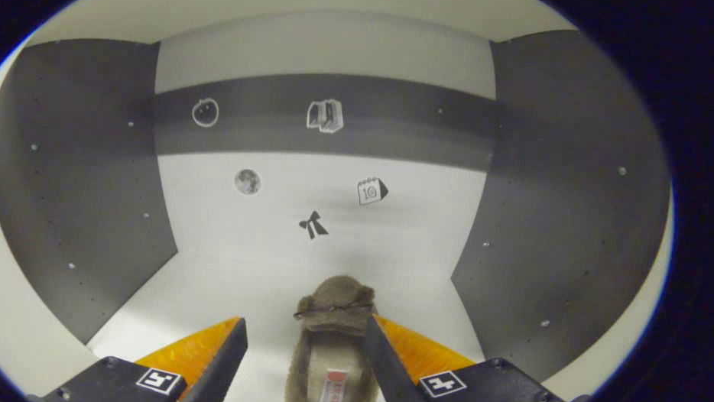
**Question:** distance camera the shelf at <244, 305>
Roughly is fine.
**Answer:** 274 millimeters

**Question:** How far is the shelf at <244, 305> located from the spot at pixel <160, 177>? Roughly is fine.
**Answer:** 265 millimeters

**Question:** What's the camera's distance to the spot at pixel <455, 250>? Roughly is fine.
**Answer:** 376 millimeters

